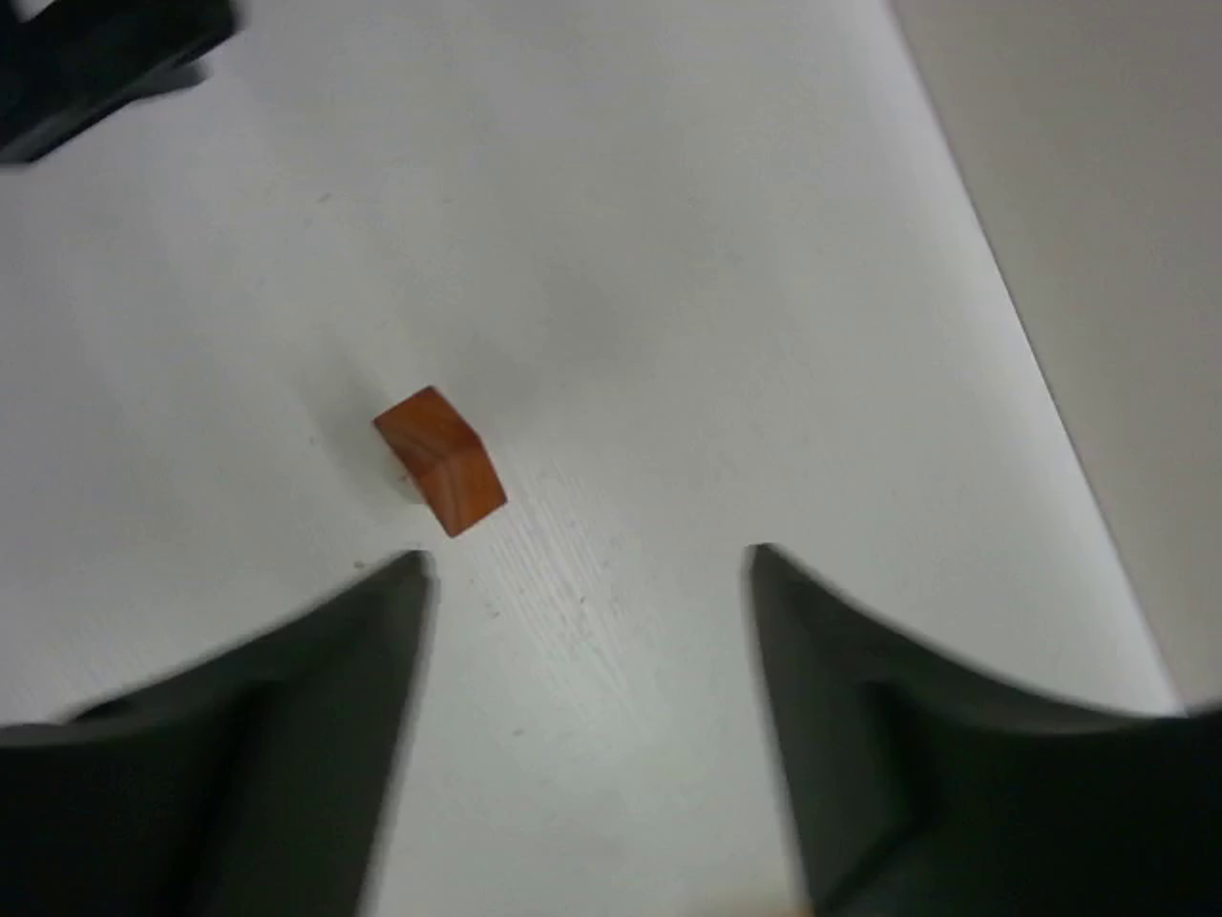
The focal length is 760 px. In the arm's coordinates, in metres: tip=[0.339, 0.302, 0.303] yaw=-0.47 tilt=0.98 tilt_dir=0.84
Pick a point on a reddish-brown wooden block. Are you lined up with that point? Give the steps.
Reddish-brown wooden block: at (430, 438)
Going straight down, the gripper lands at: (461, 537)
Gap right in the picture ≈ -0.013 m
Gap up in the picture ≈ 0.038 m
Picture right, in the arm's axes = (cos(yaw), sin(yaw)) = (cos(-0.47), sin(-0.47)) = (0.892, -0.453)
Picture up, in the arm's axes = (-sin(yaw), cos(yaw)) = (0.453, 0.892)
Move = gap right * picture right + gap up * picture up = -0.013 * (0.892, -0.453) + 0.038 * (0.453, 0.892) = (0.006, 0.040) m
New position = tip + move = (0.339, 0.302) + (0.006, 0.040) = (0.345, 0.342) m
Length of the move = sqrt(0.006^2 + 0.040^2) = 0.040 m
Lined up (within 0.02 m)? 0.040 >= 0.02, so no
